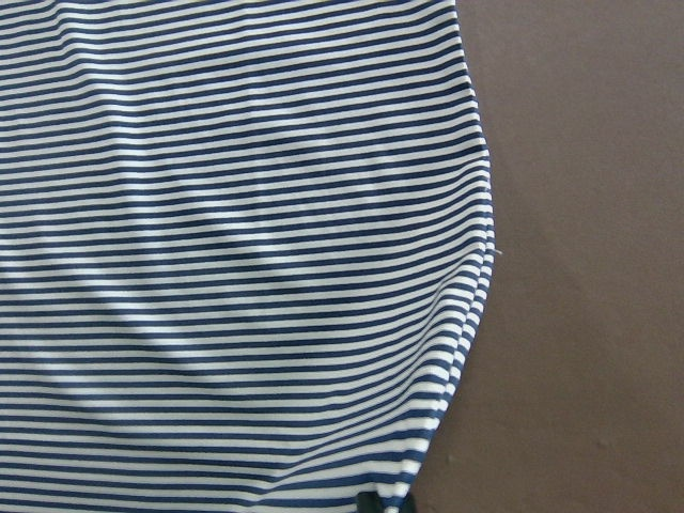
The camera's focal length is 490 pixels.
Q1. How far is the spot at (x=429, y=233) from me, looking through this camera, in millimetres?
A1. around 238 millimetres

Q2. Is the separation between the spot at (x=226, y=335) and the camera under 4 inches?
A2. no

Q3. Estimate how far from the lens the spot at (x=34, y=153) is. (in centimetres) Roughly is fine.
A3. around 28 centimetres

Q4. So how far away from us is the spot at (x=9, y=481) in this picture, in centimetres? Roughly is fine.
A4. around 25 centimetres

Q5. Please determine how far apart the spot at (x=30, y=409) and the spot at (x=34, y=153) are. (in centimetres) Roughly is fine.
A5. around 14 centimetres

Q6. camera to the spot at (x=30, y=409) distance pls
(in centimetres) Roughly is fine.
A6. around 26 centimetres

